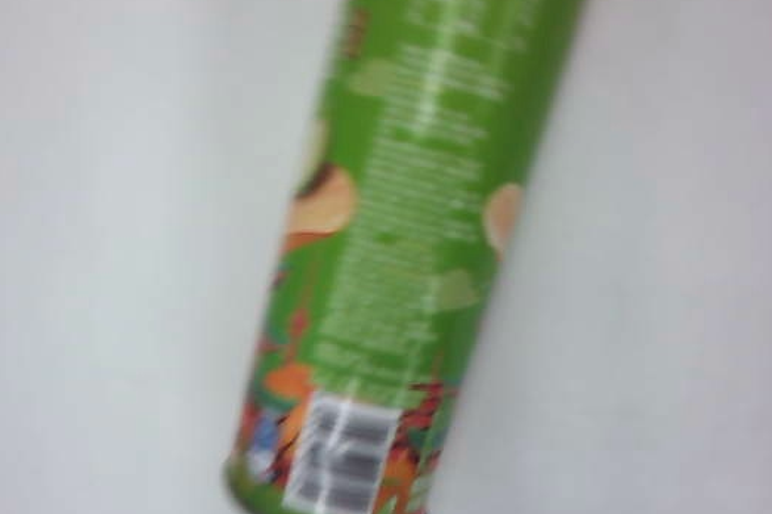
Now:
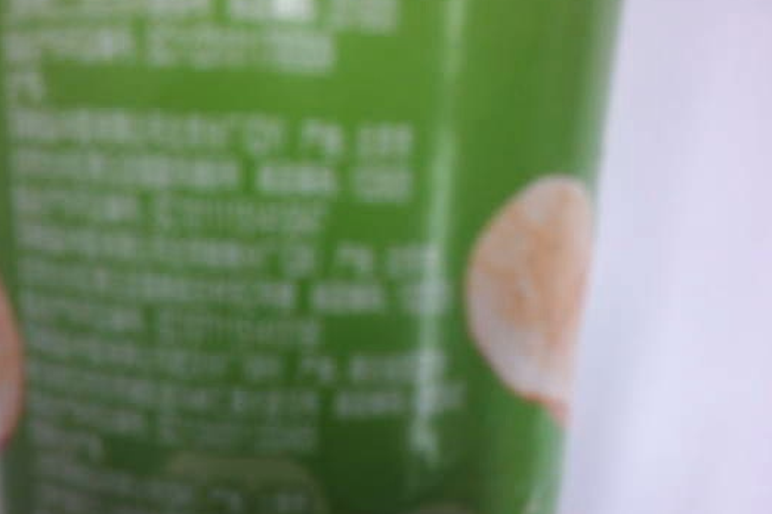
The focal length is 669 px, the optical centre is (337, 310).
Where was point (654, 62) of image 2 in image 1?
out of view
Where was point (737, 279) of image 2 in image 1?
out of view
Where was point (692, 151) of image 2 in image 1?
out of view
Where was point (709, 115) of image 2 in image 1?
out of view
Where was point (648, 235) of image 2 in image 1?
out of view
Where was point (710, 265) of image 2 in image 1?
out of view
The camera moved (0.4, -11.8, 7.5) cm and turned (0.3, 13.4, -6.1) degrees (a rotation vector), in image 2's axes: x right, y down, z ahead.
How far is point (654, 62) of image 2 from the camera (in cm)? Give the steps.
Same point in image 1: out of view, so can't triangulate
Estimated depth ≈ 13.1 cm
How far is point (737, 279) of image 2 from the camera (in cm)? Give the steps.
Same point in image 1: out of view, so can't triangulate
Estimated depth ≈ 13.4 cm
